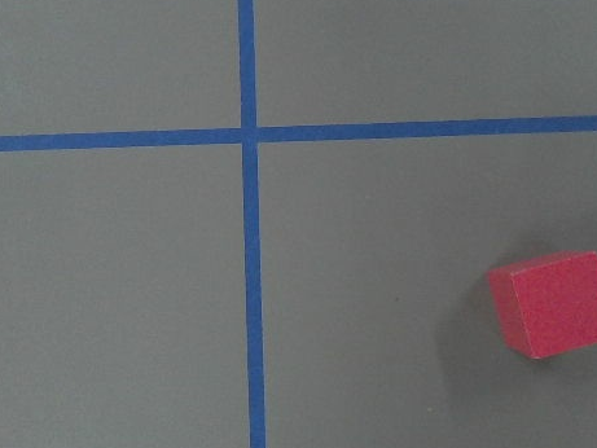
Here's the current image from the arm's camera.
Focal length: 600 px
1. From this vantage point, how far off is the red block seen at (552,304)? Use a full sentence.
Measured from the camera, the red block seen at (552,304) is 33.3 centimeters away.
2. What's the depth to the surface at (245,263)? Use a full sentence.
The z-distance from the camera to the surface at (245,263) is 38.8 centimeters.
3. How far are the red block seen at (552,304) and the surface at (488,246) from each other? Use a full sentence.
As the crow flies, the red block seen at (552,304) to the surface at (488,246) is 6.4 centimeters.
